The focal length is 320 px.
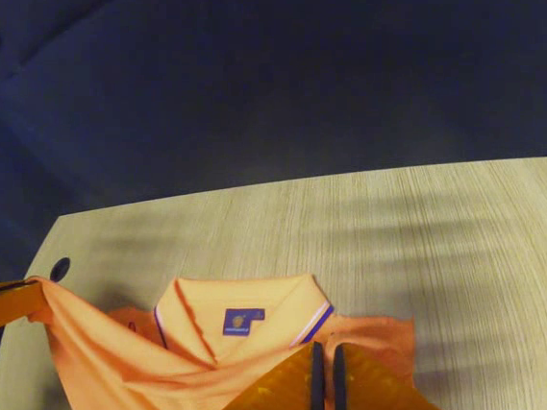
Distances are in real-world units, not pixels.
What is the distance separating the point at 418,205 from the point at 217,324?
23.5cm

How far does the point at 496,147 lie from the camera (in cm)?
27.5

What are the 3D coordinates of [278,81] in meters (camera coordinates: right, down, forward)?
(0.001, -0.129, 0.262)

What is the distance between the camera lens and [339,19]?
7.83 inches

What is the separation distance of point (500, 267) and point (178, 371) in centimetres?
28.8

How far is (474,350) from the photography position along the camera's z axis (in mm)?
165

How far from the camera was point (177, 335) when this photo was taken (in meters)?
0.247

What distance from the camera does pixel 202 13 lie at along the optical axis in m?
0.209

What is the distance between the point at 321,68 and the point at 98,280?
15.30 inches

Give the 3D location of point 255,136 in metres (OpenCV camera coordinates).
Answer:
(-0.021, -0.084, 0.327)

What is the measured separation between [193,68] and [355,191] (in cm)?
22.5

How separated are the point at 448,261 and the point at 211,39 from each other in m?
0.303

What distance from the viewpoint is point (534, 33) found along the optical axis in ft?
0.489

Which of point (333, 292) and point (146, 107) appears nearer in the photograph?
point (333, 292)

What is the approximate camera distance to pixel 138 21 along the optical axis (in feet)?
0.707

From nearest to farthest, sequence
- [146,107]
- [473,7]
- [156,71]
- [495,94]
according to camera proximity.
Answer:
[473,7], [495,94], [156,71], [146,107]

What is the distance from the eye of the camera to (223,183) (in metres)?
0.403

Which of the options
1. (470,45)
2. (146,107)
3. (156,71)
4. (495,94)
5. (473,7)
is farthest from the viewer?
(146,107)

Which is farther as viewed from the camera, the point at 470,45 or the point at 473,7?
the point at 470,45

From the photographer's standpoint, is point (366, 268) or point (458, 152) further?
point (458, 152)

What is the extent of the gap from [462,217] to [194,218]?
1.026 ft

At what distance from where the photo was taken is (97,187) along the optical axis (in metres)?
0.457

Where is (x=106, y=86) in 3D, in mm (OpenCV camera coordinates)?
(-192, -149, 285)
